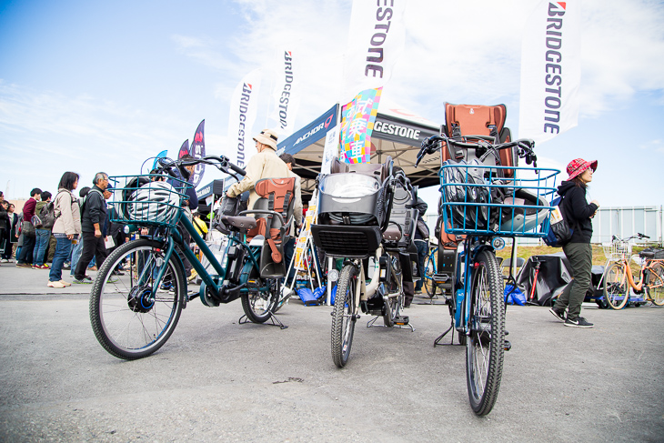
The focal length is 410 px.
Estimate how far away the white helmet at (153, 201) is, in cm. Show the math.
Endpoints: (128, 205), (180, 205)
Actual size ≈ 35.9 cm
Size in pixels = 180 − 128 = 52 px
Depth = focal length × actual size / size in pixels = 410 × 35.9 / 52 = 283.1 cm
